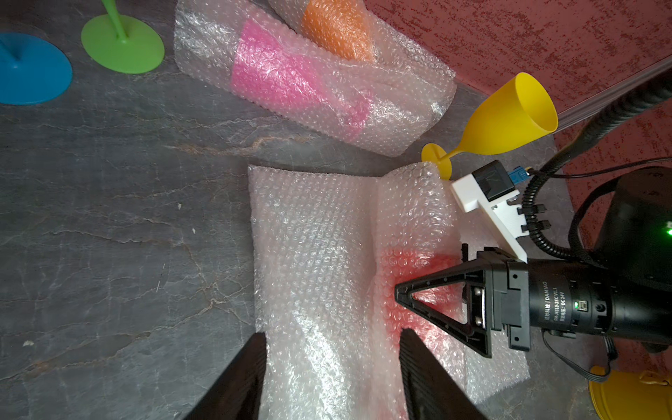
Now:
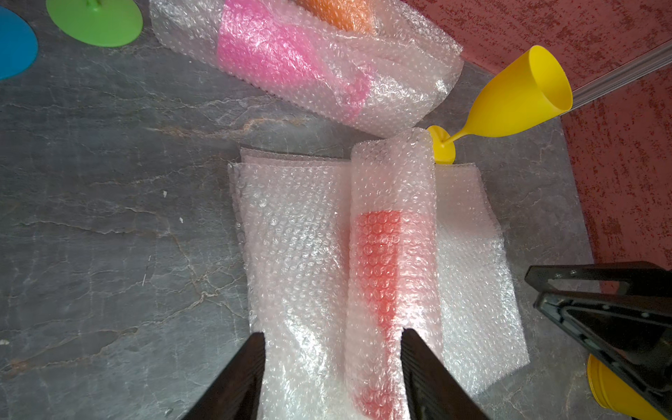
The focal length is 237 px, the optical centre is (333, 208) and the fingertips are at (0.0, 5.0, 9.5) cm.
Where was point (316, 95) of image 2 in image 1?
[320, 116]
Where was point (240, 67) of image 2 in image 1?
[252, 92]
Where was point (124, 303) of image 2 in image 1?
[139, 308]
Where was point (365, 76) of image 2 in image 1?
[365, 100]
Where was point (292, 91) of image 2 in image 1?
[298, 113]
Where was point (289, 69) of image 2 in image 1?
[296, 93]
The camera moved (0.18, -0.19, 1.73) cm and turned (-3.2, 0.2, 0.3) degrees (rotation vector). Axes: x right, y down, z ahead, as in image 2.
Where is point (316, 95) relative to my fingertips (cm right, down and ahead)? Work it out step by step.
In image 1: (320, 116)
Lens distortion: small
Without the rotation = (320, 116) rotated by (3.2, -0.2, -0.3) degrees = (318, 100)
Shift in y = 100 - 95 = 5 px, too small to triangulate
Estimated depth: about 28.1 cm
Right of the camera: about -2.0 cm
Down from the camera: about -12.6 cm
From the fingertips = (right, down, depth) - fingertips = (-2.0, -12.6, 28.1) - (0.0, 5.0, 9.5) = (-2.0, -17.6, 18.6) cm
Is that point where the fingertips would close? no
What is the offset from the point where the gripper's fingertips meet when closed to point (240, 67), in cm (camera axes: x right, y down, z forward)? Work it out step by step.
In image 1: (252, 92)
Lens distortion: small
Without the rotation = (252, 92) rotated by (3.2, -0.2, -0.3) degrees = (248, 75)
Shift in x = 248 - 240 = 8 px, too small to triangulate
Estimated depth: about 25.0 cm
Right of the camera: about -9.8 cm
Down from the camera: about -13.9 cm
From the fingertips = (right, down, depth) - fingertips = (-9.8, -13.9, 25.0) - (0.0, 5.0, 9.5) = (-9.8, -18.9, 15.5) cm
Is that point where the fingertips would close? no
